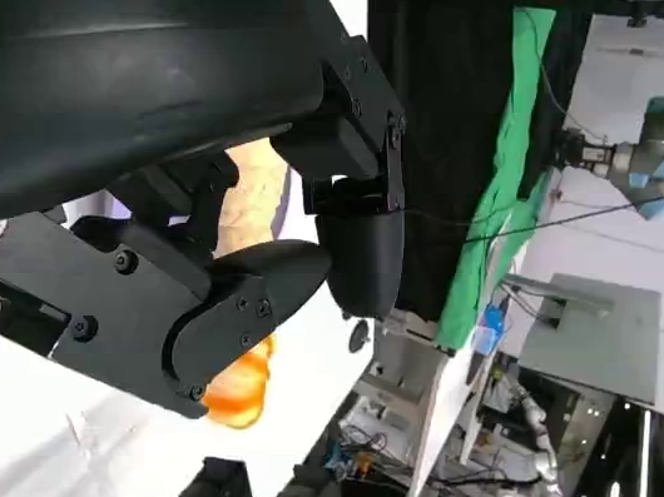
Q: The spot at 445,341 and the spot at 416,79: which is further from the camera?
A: The spot at 445,341.
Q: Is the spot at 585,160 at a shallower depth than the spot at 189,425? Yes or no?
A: No.
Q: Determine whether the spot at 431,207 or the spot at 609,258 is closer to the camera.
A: The spot at 431,207.
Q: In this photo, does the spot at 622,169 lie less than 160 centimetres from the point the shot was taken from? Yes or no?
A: Yes.
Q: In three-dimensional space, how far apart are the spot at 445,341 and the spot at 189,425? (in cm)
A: 74.3 centimetres.
